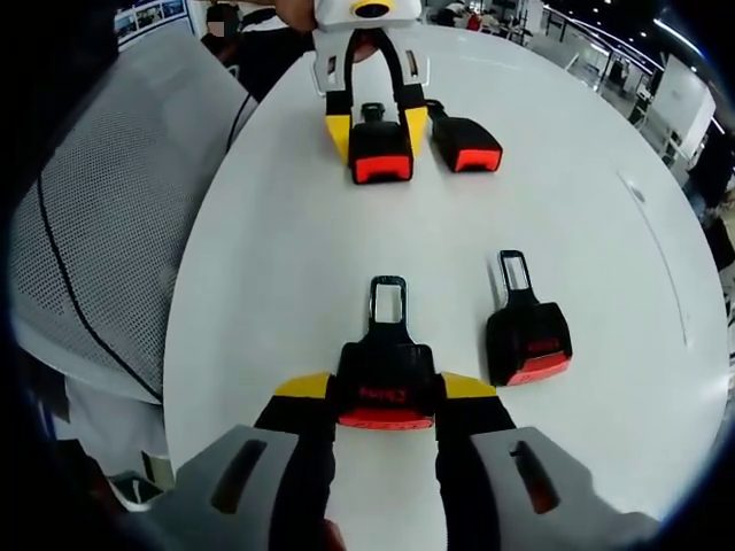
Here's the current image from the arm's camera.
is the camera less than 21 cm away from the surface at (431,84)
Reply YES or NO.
NO

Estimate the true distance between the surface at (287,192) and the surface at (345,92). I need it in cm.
Somewhere around 10.1 cm.

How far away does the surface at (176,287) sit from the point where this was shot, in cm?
It's roughly 16.0 cm from the lens.

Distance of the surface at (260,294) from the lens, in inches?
Somewhere near 6.2 in.

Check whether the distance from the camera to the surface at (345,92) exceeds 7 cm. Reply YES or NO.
YES

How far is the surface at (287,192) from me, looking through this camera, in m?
It's 0.199 m away.

